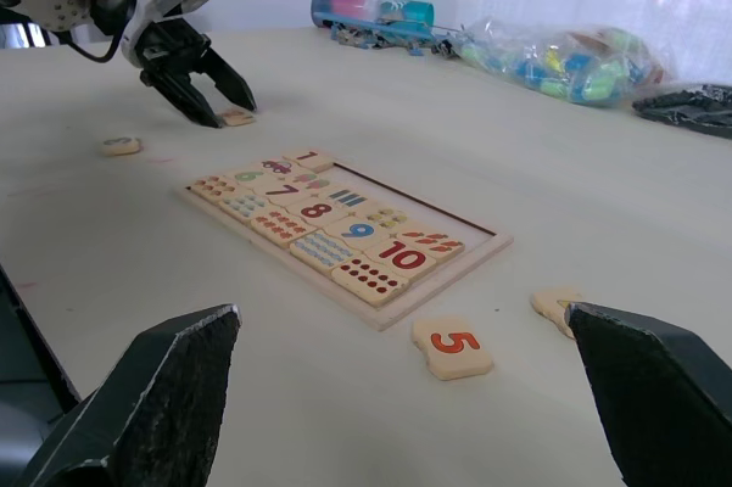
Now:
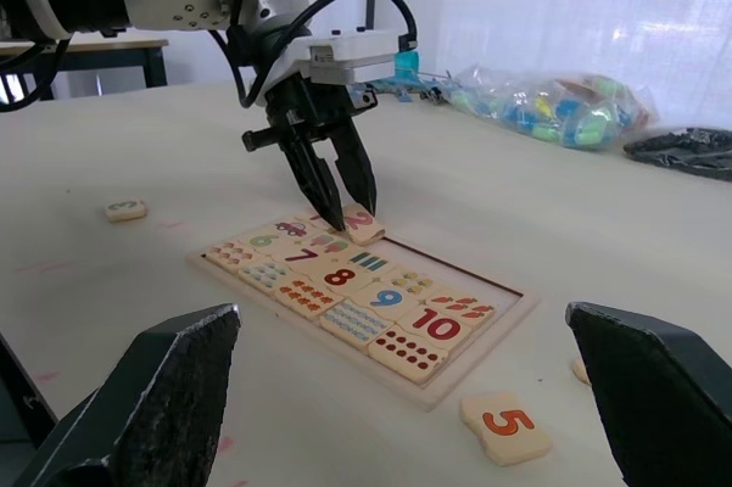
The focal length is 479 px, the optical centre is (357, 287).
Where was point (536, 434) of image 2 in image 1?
[480, 353]
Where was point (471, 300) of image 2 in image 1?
[442, 236]
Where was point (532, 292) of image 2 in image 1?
[505, 233]
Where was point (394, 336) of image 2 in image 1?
[358, 263]
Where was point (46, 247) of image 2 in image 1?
[41, 176]
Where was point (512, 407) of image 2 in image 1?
[461, 329]
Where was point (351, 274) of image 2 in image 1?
[328, 208]
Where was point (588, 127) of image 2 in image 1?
[597, 82]
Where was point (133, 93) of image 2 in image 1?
hidden
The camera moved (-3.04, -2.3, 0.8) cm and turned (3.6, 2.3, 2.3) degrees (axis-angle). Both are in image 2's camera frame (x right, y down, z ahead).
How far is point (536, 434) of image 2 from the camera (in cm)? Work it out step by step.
Same point in image 1: (480, 353)
Lens distortion: small
Without the rotation = (480, 353) rotated by (-3.6, -2.3, -2.3) degrees = (464, 379)
Shift in x = 464 - 536 = -72 px
Pixels from centre = 464 - 357 = 107 px
Depth = (focal length · move right - pixels from centre · move ahead) / shift = (479 · (-3.04) - 107 · 0.8) / (-72) = (-1456.16 - 85.6) / (-72) = -1541.76 / (-72) = 21.4 cm
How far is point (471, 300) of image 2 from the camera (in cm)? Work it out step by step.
Same point in image 1: (442, 236)
Lens distortion: small
Without the rotation = (442, 236) rotated by (-3.6, -2.3, -2.3) degrees = (420, 264)
Shift in x = 420 - 471 = -51 px
Pixels from centre = 420 - 357 = 63 px
Depth = (focal length · move right - pixels from centre · move ahead) / shift = (479 · (-3.04) - 63 · 0.8) / (-51) = (-1456.16 - 50.4) / (-51) = -1506.56 / (-51) = 29.5 cm
